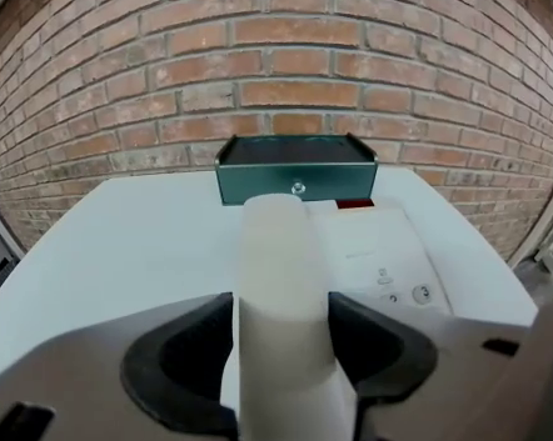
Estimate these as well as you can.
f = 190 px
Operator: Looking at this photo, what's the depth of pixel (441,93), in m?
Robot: Roughly 0.278 m.
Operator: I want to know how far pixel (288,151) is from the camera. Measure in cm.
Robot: Roughly 29.9 cm.
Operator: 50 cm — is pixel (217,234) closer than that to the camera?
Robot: Yep.
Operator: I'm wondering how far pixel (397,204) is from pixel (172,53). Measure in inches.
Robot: Roughly 19.9 in.
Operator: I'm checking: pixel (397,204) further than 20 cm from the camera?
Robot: Yep.
